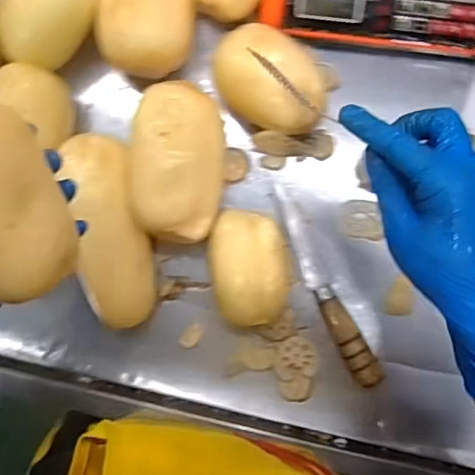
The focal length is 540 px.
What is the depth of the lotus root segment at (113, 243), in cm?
48.4
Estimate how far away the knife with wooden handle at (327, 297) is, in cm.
50.1
